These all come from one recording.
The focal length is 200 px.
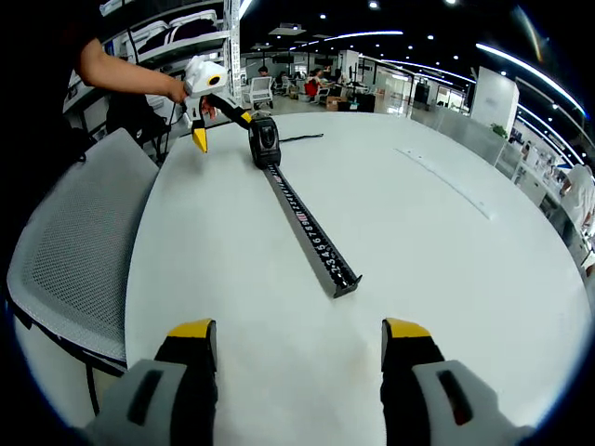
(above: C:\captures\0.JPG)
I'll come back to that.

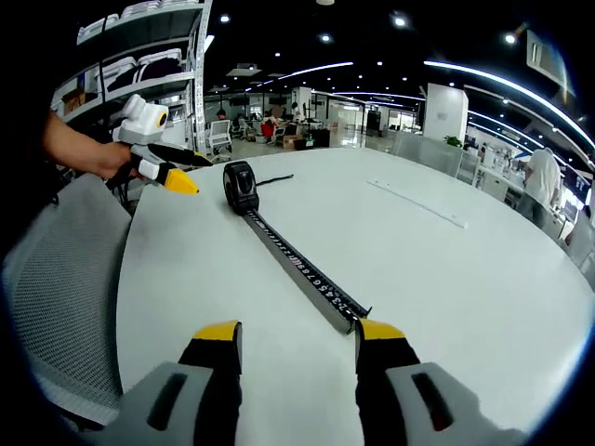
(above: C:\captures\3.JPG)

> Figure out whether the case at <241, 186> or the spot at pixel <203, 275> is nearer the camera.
the spot at pixel <203, 275>
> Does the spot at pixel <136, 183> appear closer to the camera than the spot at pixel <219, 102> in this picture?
yes
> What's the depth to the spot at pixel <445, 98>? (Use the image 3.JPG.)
3170 mm
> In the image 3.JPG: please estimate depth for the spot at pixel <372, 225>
322 mm
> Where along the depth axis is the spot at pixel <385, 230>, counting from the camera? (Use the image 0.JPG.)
235 mm
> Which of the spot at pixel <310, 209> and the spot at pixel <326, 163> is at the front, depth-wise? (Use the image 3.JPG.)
the spot at pixel <310, 209>
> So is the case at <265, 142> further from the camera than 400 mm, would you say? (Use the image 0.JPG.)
no
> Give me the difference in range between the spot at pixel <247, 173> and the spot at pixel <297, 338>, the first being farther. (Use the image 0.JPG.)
187 mm
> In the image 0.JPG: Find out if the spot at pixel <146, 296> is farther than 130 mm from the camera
yes
